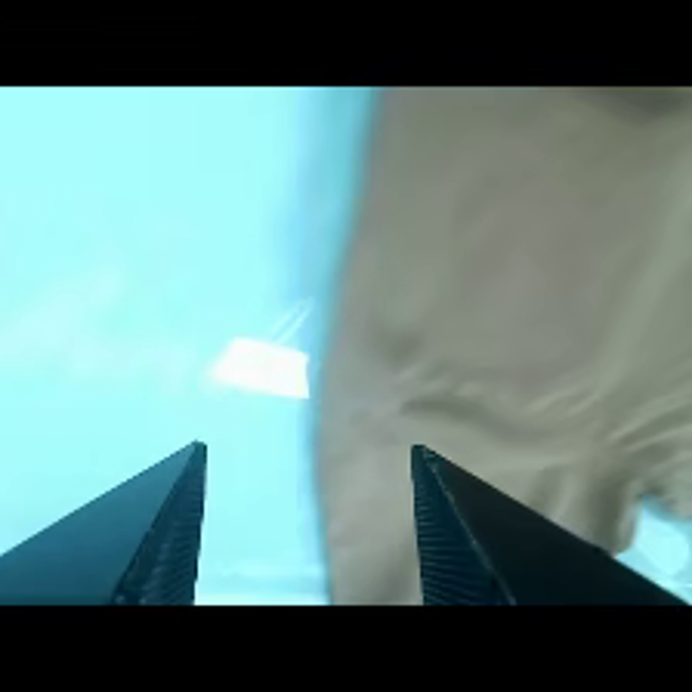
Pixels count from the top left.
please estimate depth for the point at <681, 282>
about 31.3 cm
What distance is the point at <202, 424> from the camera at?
about 27.2 cm
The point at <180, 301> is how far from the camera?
about 23.8 cm
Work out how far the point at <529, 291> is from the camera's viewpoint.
about 28.8 cm
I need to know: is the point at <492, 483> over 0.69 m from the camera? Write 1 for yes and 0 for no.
0
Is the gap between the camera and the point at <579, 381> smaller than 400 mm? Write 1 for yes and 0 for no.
1
